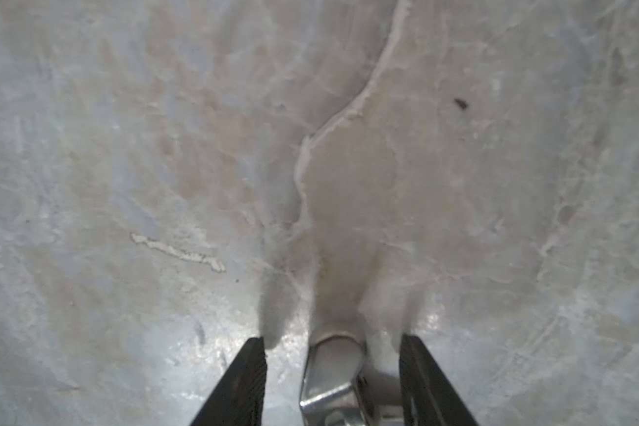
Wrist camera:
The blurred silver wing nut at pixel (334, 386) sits 8 mm from the gripper's fingertips.
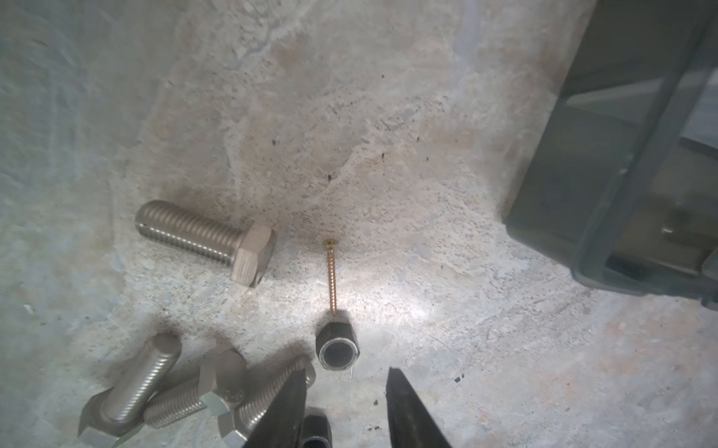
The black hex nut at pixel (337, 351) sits 36 mm from the gripper's fingertips.
